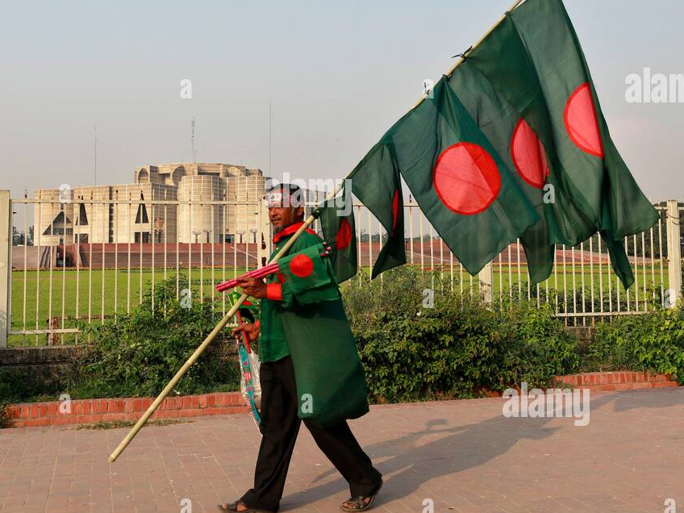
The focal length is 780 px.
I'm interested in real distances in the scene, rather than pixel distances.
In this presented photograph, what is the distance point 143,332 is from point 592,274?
575 centimetres

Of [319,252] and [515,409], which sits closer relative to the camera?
[319,252]

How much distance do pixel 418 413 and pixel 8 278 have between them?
447cm

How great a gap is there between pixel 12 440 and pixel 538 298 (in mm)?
6257

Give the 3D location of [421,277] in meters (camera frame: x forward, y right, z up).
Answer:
(9.26, 0.93, -0.24)

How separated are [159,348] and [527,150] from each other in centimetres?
433

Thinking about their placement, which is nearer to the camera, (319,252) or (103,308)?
(319,252)

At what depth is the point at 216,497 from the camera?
517 cm

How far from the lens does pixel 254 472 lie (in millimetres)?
5622

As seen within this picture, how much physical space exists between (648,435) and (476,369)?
83.0 inches

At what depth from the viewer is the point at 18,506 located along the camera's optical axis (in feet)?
16.1

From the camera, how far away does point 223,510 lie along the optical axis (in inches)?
187

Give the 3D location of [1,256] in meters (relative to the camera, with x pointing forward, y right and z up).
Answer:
(7.98, -3.55, -0.01)

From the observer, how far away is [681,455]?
251 inches

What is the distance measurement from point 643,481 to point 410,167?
2723mm

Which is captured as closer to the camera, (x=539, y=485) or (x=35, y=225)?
(x=539, y=485)

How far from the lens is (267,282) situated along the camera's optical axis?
459 centimetres

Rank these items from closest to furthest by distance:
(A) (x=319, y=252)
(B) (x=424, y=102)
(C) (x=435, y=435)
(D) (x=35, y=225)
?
(A) (x=319, y=252) → (B) (x=424, y=102) → (C) (x=435, y=435) → (D) (x=35, y=225)

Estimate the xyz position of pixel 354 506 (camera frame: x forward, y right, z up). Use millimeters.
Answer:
(4807, 73, -1518)

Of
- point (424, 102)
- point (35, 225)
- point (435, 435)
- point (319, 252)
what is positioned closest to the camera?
point (319, 252)

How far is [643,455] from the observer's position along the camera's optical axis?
640 centimetres

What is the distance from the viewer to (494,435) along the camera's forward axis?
23.5ft

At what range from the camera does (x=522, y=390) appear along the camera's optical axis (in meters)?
9.12
